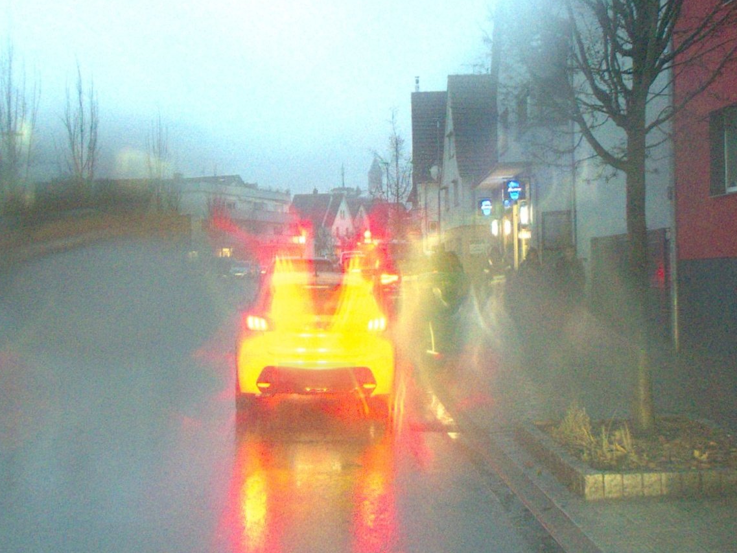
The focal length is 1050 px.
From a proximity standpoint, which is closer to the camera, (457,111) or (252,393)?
(252,393)

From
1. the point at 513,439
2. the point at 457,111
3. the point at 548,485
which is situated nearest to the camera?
the point at 548,485

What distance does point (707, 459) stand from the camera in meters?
7.46

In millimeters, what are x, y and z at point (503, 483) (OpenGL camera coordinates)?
(977, -1434, -7673)

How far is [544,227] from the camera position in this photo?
28015 millimetres

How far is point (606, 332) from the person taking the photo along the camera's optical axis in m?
20.3

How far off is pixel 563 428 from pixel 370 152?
27301 millimetres

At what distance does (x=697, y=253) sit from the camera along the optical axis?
53.8 ft

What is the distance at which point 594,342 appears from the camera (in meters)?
18.4

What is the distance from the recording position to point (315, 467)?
10.4 meters

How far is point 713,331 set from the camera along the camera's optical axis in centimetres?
1593

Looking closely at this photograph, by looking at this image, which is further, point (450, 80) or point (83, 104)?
point (450, 80)

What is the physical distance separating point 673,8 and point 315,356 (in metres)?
4.61

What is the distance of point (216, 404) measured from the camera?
411 inches

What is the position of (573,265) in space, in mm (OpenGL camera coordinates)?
(3683, 185, -18979)

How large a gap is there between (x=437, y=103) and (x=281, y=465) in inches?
2189

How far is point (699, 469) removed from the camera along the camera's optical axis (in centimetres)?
699

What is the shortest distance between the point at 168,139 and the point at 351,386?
1351 inches

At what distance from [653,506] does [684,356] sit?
9737 millimetres

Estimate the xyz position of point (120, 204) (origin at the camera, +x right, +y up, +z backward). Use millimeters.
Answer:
(-16680, 4637, -70010)

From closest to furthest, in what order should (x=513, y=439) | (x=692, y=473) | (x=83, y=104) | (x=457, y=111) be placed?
(x=692, y=473), (x=513, y=439), (x=83, y=104), (x=457, y=111)

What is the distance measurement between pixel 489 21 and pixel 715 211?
27.6 ft
